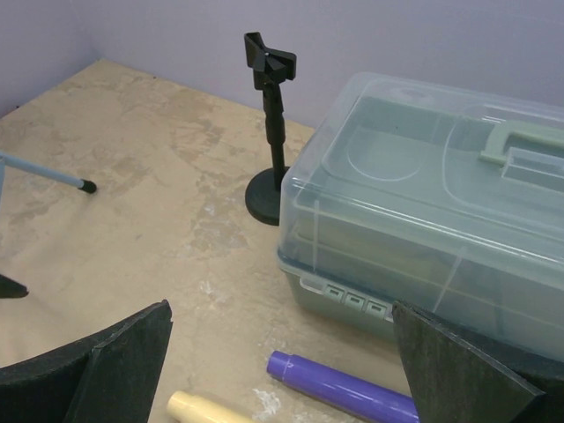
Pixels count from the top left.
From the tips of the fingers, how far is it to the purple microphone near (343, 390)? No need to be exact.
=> 27 cm
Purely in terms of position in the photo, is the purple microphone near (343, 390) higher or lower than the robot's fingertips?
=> lower
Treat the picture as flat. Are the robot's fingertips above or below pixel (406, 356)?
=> above
